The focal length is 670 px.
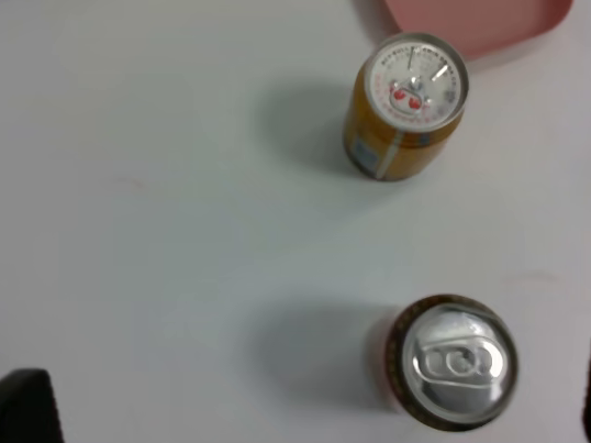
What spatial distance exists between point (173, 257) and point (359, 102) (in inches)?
6.45

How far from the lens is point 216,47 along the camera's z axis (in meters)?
0.492

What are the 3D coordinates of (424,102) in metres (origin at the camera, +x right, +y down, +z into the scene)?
(0.073, -0.067, 0.378)

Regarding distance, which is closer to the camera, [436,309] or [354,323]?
[436,309]

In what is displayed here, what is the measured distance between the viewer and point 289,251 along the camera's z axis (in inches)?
17.77

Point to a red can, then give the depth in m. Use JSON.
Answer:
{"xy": [454, 361], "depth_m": 0.317}

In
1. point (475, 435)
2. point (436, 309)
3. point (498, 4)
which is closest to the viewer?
point (436, 309)

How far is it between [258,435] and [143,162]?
20.0cm

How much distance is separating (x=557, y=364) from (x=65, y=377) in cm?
31.3

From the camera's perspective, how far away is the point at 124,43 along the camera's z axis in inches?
19.42

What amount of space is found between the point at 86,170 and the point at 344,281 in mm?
195

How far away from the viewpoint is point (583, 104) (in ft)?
1.571

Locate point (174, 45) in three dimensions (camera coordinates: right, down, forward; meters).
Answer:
(-0.090, -0.130, 0.493)

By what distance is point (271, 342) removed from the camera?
0.436 m

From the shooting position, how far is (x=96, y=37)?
1.622 ft

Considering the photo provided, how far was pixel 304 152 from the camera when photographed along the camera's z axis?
0.470 meters

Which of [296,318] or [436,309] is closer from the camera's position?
[436,309]

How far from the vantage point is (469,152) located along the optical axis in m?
0.470
